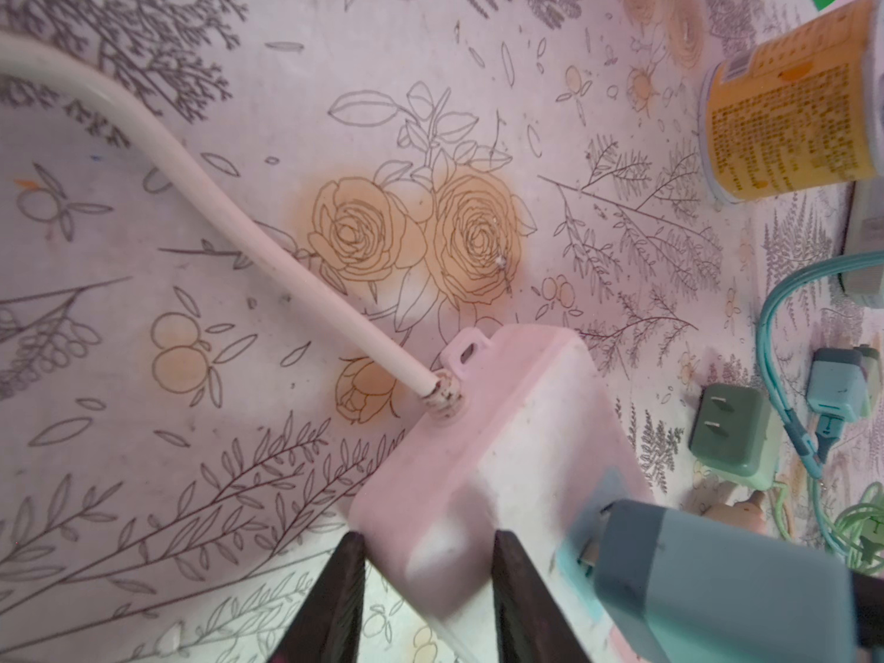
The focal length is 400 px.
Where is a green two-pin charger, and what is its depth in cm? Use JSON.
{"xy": [729, 439], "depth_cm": 20.2}
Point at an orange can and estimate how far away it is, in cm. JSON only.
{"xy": [800, 95], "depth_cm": 17.6}
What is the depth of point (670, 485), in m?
0.207
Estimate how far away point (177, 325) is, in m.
0.085
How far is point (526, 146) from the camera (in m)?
0.140
